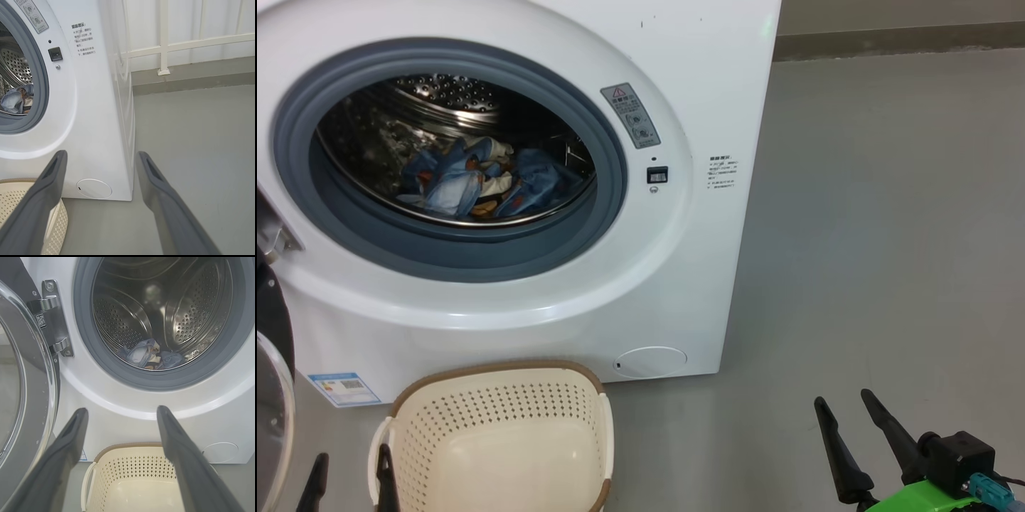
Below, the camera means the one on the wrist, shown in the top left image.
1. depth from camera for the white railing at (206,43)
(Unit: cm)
109.2 centimeters.
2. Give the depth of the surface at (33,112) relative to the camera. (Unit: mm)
366 millimeters.
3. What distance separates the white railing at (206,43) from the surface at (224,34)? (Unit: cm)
10.3 centimeters.
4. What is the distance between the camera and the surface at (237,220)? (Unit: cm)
47.8 centimeters.
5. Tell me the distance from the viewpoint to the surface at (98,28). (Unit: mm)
253 millimeters.
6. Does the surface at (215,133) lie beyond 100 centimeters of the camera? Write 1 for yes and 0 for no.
0
